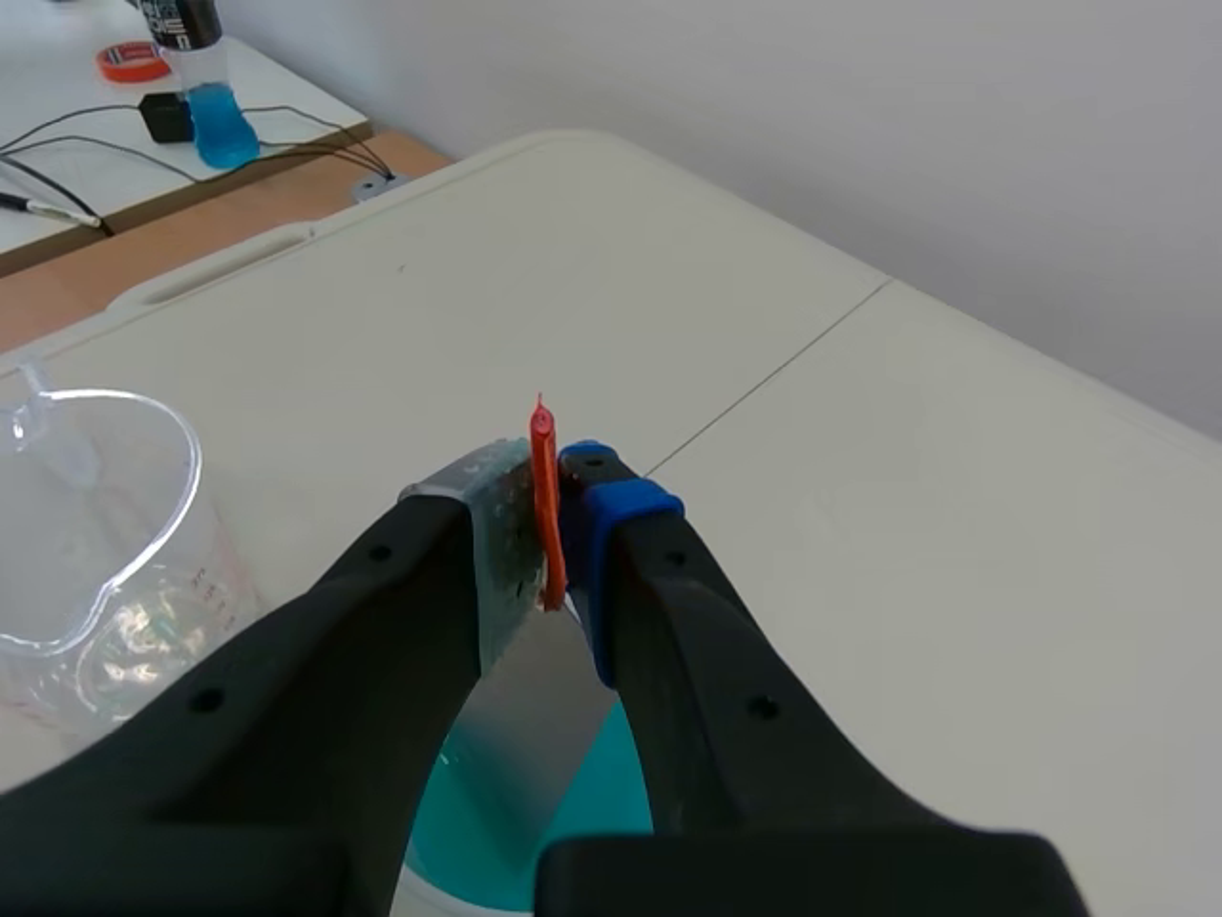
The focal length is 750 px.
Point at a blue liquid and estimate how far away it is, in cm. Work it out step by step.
Location: (226, 142)
Edge pixels: (196, 133), (243, 117)
Apparent span = √((243 − 196)² + (133 − 117)²) = 50 px
Physical span ≈ 5.6 cm
Depth = focal length × physical span ÷ apparent span = 750 × 5.6 ÷ 50 = 84.0 cm
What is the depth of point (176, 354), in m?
0.369
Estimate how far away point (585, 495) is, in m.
0.109
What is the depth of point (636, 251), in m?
0.447
